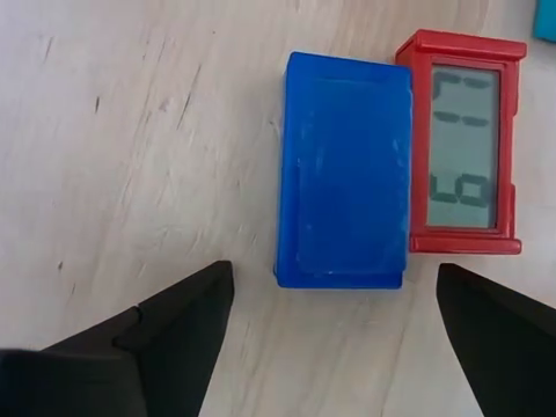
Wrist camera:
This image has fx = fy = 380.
Estimate the distance between the fingertips and the red clock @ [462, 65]. Tell me briefly.
Answer: Around 7.1 cm to the red clock.
in my own camera frame should I move up or down so I'm pointing straight at the dark blue block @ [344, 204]
Tell me briefly.
Answer: Needs to go up.
how much left or right till im lined up with the dark blue block
Tell me briefly.
Answer: Roughly 0.2 cm to the right.
